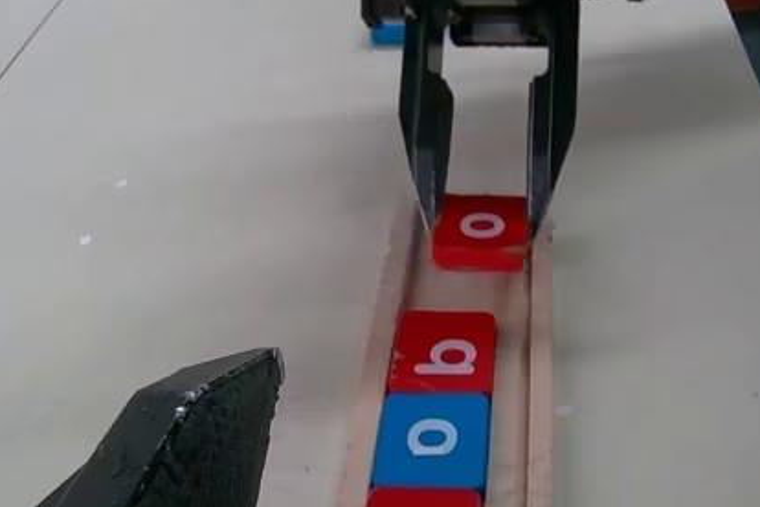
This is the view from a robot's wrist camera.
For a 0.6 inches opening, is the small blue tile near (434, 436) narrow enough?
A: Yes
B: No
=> B
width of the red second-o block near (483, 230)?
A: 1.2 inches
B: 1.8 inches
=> A
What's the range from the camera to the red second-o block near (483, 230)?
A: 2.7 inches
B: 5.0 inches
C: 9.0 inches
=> C
